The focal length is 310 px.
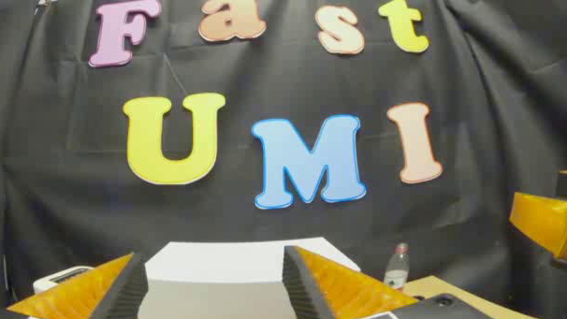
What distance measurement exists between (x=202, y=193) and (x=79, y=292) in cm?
82.5

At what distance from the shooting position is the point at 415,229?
0.950 m

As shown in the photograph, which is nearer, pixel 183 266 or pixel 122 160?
pixel 183 266

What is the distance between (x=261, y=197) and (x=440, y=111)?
0.778 metres

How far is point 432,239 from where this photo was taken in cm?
94.3

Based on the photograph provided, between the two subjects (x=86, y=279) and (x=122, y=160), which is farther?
(x=122, y=160)

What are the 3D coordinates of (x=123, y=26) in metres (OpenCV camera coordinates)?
(-0.630, -0.607, 0.966)

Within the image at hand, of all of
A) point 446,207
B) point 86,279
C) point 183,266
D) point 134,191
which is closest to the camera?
point 86,279

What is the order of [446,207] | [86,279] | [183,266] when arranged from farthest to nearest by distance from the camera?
[446,207]
[183,266]
[86,279]

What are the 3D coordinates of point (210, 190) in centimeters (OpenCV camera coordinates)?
(-21.9, 11.1, 90.2)

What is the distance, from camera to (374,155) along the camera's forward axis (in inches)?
39.11

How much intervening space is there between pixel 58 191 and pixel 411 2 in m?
1.725

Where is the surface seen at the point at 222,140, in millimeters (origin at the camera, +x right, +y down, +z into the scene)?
(-194, -66, 933)

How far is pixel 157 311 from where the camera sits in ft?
1.546

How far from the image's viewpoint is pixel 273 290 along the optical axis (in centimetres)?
50.7

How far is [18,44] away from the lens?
2.536 feet

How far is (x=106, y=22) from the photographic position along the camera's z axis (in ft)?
3.140

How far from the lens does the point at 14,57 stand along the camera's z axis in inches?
30.00

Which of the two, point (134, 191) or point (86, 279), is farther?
point (134, 191)

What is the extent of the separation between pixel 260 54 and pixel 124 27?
57.9 centimetres

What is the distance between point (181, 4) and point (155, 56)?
12.45 inches

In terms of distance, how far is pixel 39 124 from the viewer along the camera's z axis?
797mm

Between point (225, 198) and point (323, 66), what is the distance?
616 millimetres
